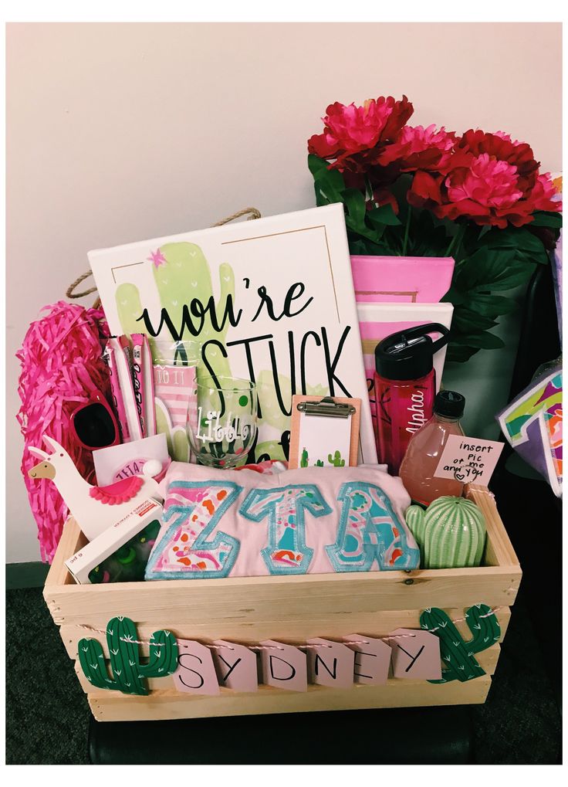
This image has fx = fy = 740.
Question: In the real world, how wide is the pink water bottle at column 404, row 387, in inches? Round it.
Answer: around 3 in

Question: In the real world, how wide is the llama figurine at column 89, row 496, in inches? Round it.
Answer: around 5 in

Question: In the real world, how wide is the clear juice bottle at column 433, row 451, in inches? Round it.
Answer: around 3 in

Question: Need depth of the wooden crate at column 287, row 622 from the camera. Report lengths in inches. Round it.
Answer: around 29 in

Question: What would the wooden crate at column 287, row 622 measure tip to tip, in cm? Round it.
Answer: around 44 cm

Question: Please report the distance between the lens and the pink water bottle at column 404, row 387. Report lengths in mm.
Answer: around 834 mm

